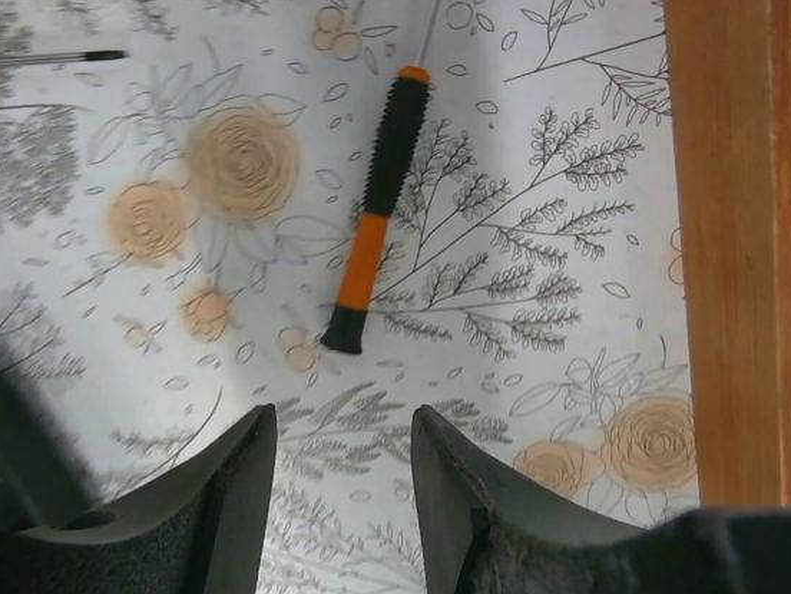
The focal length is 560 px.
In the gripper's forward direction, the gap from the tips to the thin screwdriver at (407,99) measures 0.091 meters.
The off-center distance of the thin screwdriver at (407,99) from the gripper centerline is 0.020 meters to the right.
